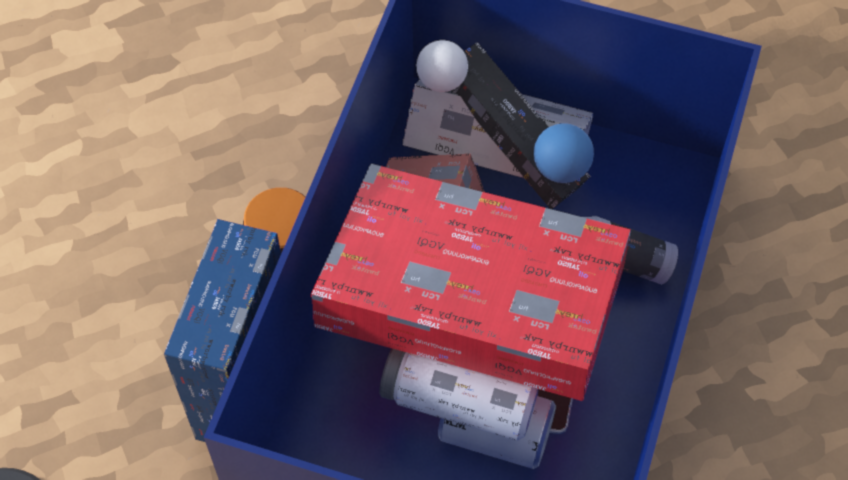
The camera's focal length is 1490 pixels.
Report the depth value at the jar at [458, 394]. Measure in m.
1.49 meters

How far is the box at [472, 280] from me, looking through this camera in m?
1.48 meters

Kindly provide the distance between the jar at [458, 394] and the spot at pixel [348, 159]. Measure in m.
0.30 meters

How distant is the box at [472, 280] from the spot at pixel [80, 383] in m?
0.48 meters

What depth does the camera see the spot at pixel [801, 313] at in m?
1.69 meters

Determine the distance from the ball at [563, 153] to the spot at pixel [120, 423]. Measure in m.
0.56 meters

